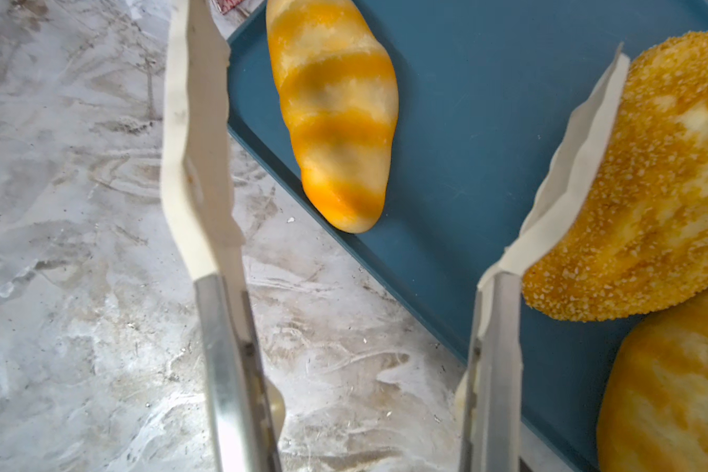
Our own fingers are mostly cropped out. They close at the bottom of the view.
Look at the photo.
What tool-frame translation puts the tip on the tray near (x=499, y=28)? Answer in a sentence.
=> Head 75 mm right, 108 mm up and 184 mm forward.
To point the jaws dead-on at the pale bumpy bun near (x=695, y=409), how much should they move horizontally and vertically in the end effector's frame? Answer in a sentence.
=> The alignment correction needed for the pale bumpy bun near (x=695, y=409) in gripper coordinates is 150 mm right and 45 mm down.
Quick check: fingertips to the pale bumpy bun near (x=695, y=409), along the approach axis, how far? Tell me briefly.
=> Roughly 55 mm.
